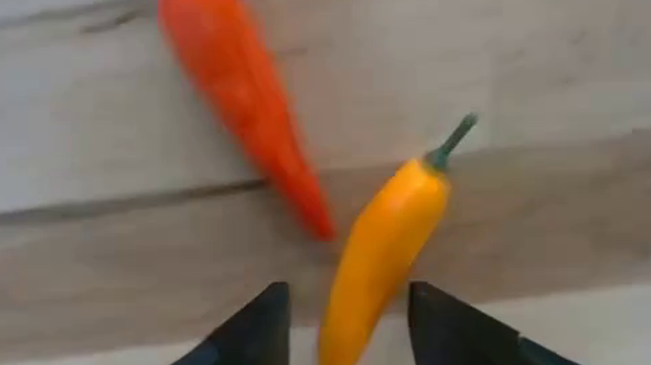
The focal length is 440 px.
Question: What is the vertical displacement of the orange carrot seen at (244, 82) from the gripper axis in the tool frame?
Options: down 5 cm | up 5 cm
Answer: up 5 cm

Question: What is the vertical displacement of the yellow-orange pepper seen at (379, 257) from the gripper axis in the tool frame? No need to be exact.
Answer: up 2 cm

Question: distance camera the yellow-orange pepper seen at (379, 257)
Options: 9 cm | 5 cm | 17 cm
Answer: 9 cm

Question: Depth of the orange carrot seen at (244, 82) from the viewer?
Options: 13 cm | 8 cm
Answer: 8 cm

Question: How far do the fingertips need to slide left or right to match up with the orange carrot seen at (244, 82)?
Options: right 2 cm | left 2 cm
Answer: left 2 cm

